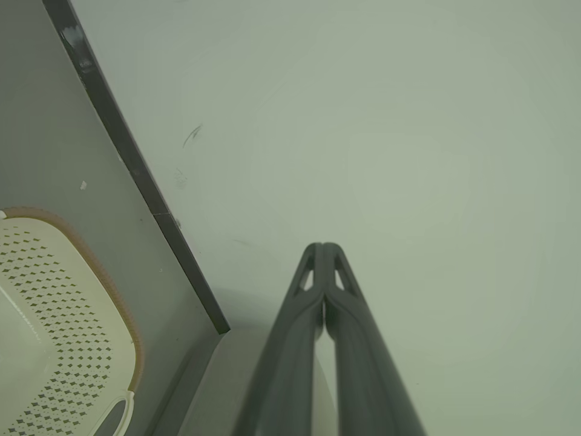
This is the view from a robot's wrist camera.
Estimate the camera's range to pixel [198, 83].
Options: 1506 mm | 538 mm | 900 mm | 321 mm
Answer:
538 mm
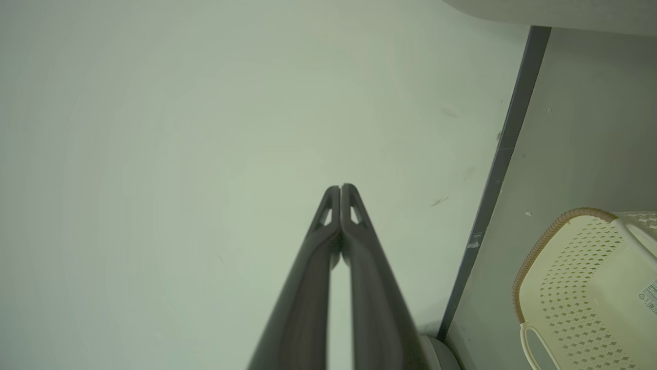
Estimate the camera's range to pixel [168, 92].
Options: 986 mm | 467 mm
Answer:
467 mm
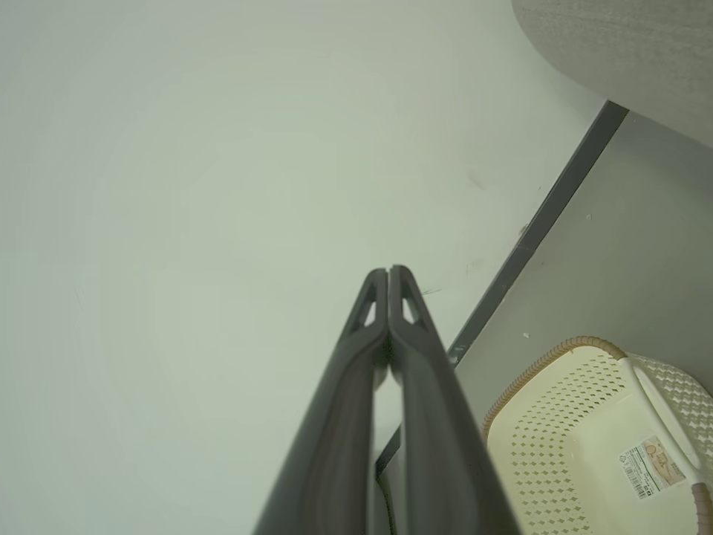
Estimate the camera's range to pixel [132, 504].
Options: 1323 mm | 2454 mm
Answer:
1323 mm
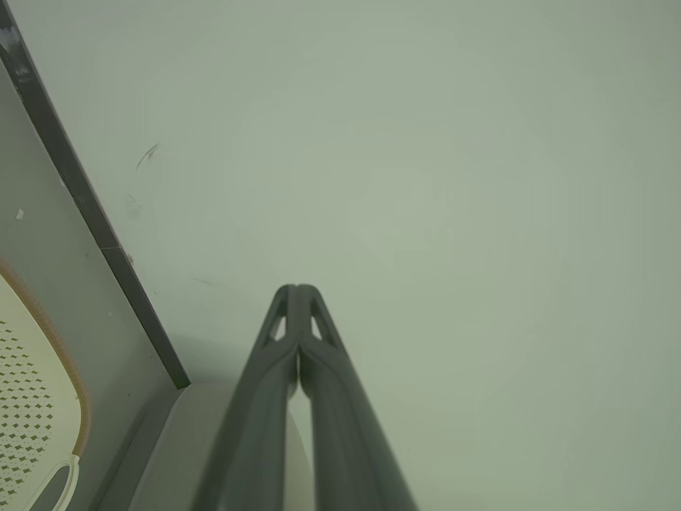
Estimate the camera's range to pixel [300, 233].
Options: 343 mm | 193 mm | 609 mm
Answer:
609 mm
